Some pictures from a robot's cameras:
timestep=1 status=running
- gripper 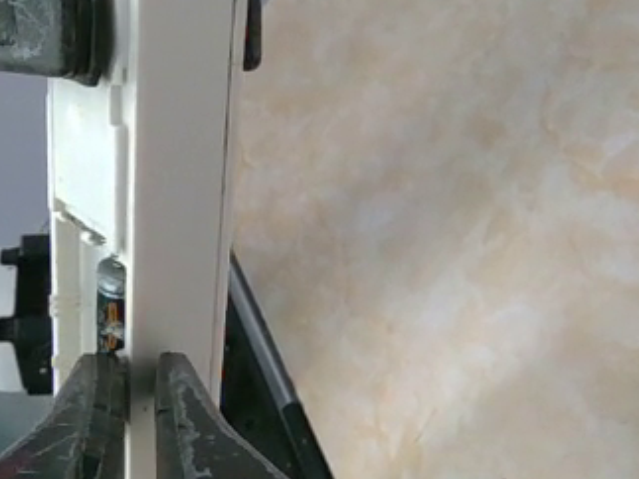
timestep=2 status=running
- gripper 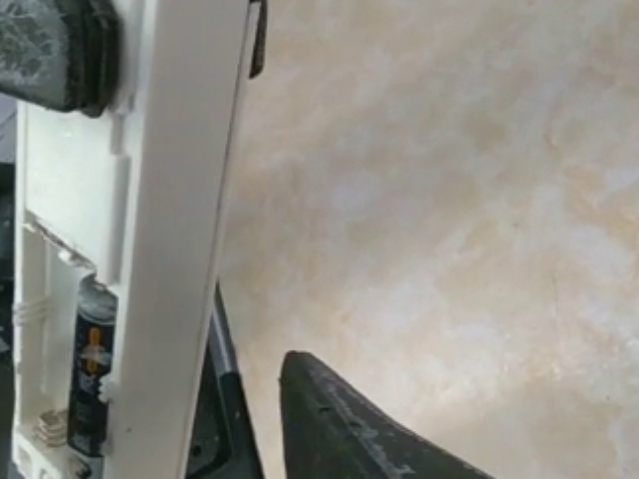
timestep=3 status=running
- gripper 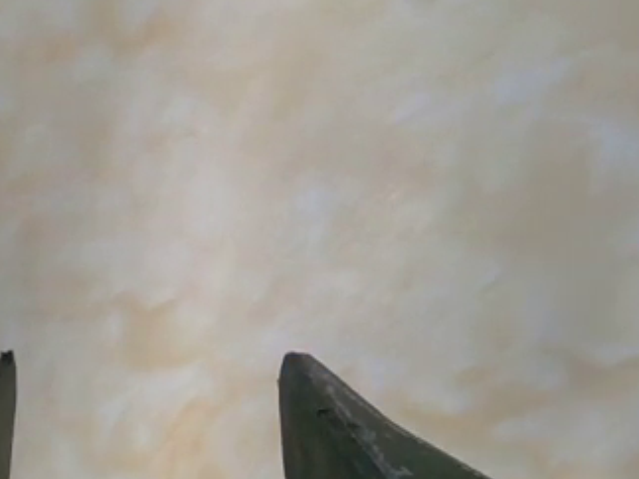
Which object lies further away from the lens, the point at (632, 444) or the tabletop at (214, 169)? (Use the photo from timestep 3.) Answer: the tabletop at (214, 169)
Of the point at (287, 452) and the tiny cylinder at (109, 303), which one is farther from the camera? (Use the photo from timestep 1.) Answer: the point at (287, 452)
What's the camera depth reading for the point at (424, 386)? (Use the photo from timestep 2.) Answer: 39 centimetres
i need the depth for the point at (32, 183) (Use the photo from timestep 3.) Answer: 34 centimetres
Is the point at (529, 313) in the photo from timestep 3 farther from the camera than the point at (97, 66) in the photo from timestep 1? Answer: yes
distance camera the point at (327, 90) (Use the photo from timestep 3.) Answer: 27 centimetres
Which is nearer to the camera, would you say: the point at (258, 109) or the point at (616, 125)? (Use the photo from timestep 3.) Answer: the point at (616, 125)
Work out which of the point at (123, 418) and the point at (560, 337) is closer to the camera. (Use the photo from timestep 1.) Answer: the point at (123, 418)
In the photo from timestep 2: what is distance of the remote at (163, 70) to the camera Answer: 11 centimetres
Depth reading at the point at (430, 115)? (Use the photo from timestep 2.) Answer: 46 centimetres
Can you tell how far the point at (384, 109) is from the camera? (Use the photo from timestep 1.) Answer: 52 centimetres
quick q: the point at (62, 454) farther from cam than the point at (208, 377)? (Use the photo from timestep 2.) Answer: no
